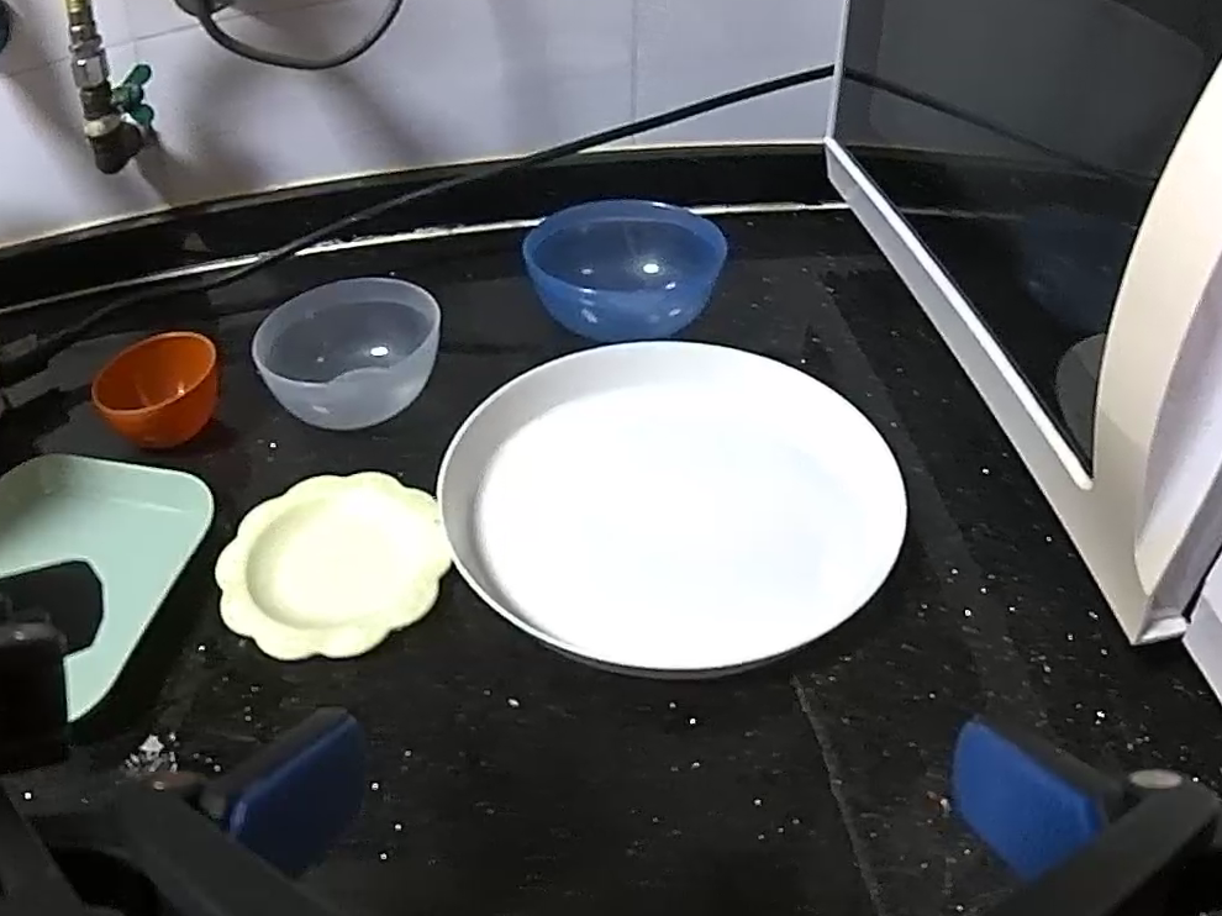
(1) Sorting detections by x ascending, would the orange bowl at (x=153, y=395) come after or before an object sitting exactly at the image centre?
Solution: before
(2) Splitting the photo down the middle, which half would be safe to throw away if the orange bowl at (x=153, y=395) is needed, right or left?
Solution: right
